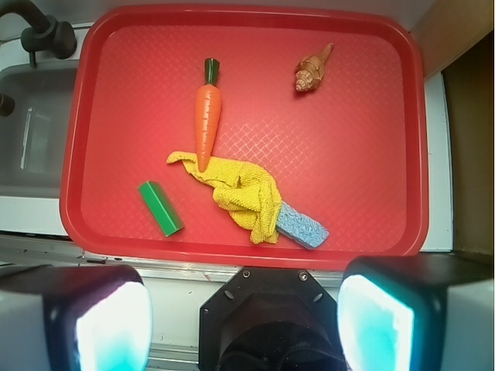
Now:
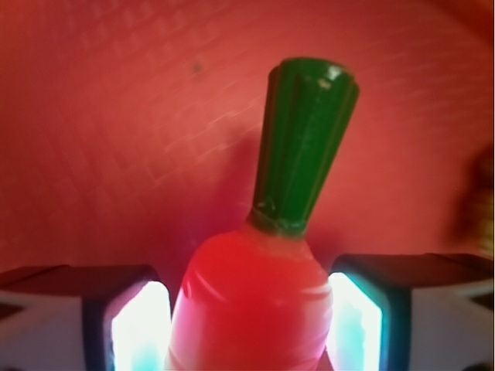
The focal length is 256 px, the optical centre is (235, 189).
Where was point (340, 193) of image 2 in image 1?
[247, 84]
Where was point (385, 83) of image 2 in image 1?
[254, 49]
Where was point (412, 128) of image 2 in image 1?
[267, 59]
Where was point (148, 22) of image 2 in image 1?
[181, 53]
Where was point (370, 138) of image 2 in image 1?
[253, 66]
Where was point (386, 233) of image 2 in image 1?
[267, 93]
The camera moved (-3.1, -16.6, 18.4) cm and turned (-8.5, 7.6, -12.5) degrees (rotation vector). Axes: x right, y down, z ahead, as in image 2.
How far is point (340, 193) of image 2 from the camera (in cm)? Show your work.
Match in image 1: (247, 84)
Lens distortion: small
Without the rotation = (247, 84) rotated by (8.5, -7.6, 12.5) degrees = (241, 39)
Shift in y = 39 - 193 = -154 px
Pixels from centre = 39 - 189 = -150 px
Depth = (focal length × move down - pixels from centre × move ahead) / shift = (256 × (-16.6) - (-150) × 18.4) / (-154) = (-4249.6 - (-2760)) / (-154) = -1489.6 / (-154) = 9.7 cm
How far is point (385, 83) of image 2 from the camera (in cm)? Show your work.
Match in image 1: (254, 49)
Lens distortion: too large to triangulate
Estimated depth ≈ 9.2 cm
